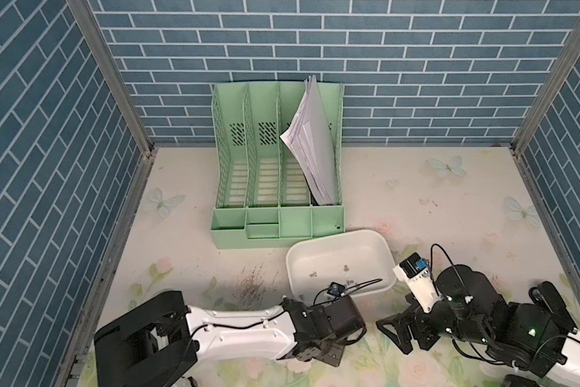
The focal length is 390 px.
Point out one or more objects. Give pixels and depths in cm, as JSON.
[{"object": "green plastic file organizer", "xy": [262, 196], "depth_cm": 110.4}]
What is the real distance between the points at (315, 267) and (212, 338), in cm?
50.4
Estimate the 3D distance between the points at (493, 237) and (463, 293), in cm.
54.6
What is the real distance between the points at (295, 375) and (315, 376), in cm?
4.1
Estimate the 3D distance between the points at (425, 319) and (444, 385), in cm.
25.5
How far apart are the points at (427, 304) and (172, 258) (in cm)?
64.0
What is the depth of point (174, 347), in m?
0.433
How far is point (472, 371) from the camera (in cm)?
81.9
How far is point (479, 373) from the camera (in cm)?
81.7
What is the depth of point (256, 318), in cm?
55.0
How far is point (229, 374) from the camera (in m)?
0.813
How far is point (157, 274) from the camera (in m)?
0.953
